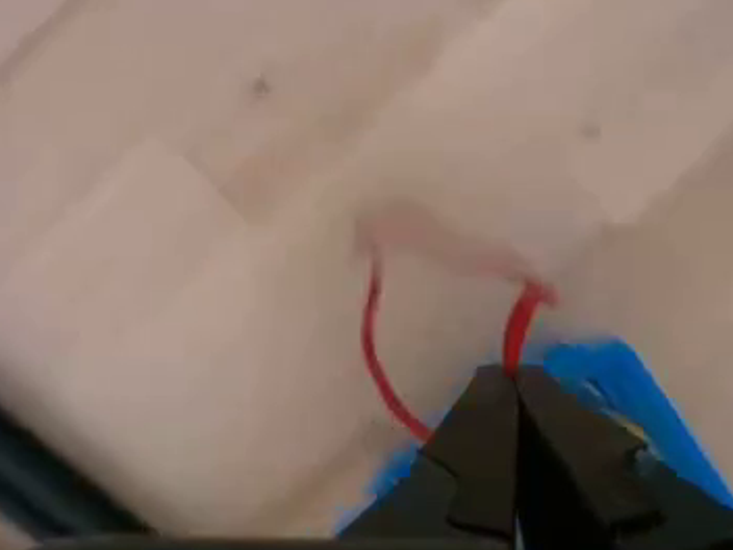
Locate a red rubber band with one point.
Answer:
(400, 336)

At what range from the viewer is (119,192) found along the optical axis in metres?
0.241

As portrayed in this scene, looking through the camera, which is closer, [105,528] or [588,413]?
[588,413]

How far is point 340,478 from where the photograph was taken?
26.2cm

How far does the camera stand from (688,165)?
238 millimetres

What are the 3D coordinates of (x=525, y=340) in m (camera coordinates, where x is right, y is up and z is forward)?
(0.061, -0.025, 0.251)

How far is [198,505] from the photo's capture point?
265 mm

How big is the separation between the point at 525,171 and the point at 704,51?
78 mm

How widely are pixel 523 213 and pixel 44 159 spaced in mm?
164

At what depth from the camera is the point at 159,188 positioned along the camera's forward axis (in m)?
0.241

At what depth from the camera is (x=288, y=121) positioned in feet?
0.775

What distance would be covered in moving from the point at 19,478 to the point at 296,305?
110 millimetres

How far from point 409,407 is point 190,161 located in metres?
0.118

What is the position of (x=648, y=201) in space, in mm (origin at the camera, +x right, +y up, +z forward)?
(105, 27, 241)

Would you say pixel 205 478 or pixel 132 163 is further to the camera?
pixel 205 478

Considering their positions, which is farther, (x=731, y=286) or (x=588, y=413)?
(x=731, y=286)

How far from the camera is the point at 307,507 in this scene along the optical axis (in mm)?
265

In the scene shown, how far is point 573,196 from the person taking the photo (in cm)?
24.0
